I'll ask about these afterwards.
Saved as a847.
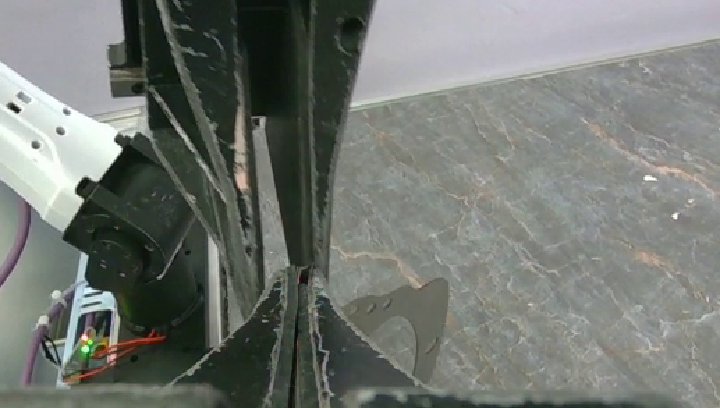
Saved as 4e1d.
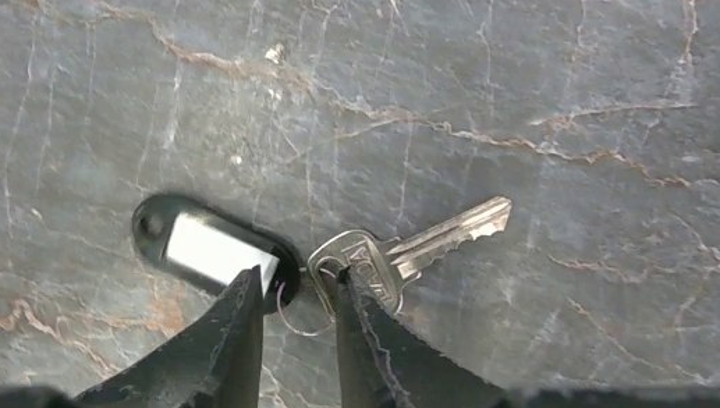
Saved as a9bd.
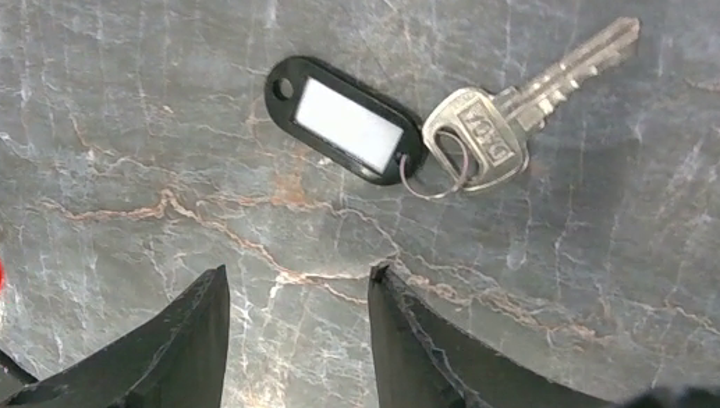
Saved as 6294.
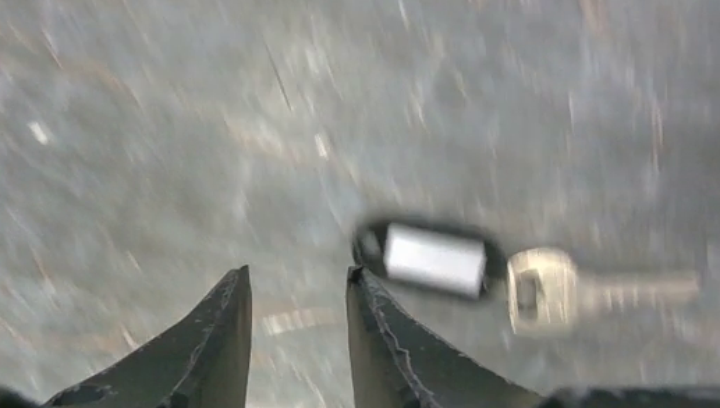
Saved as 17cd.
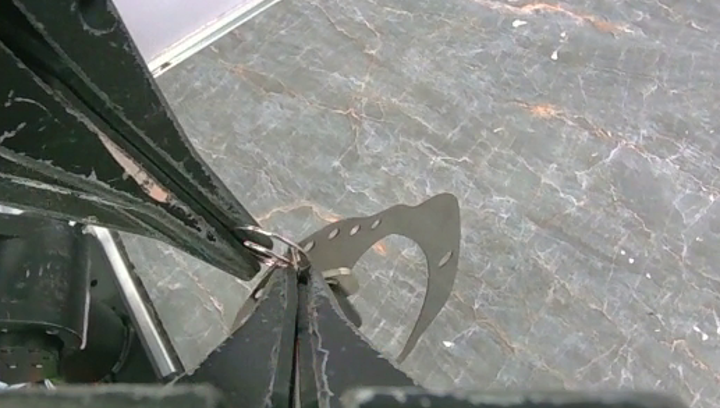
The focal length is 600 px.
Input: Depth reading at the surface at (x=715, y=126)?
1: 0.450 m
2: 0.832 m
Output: 1: 0.450 m
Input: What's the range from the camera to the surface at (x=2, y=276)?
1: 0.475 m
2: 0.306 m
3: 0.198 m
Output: 2: 0.306 m
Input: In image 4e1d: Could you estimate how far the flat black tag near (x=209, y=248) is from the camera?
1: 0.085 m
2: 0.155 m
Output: 2: 0.155 m
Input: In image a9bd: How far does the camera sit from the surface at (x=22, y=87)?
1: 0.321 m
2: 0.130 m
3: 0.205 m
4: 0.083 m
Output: 3: 0.205 m
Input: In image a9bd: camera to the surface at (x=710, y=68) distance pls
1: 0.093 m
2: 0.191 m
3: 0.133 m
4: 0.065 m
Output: 3: 0.133 m
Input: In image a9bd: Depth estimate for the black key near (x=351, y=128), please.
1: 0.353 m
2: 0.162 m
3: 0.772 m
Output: 2: 0.162 m
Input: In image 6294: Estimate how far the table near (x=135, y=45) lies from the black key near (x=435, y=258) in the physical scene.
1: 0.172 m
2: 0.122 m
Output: 2: 0.122 m
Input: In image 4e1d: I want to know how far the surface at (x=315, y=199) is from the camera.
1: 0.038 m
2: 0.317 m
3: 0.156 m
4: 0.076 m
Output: 3: 0.156 m
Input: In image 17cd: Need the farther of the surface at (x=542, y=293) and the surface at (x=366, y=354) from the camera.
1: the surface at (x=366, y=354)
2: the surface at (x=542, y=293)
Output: 2: the surface at (x=542, y=293)
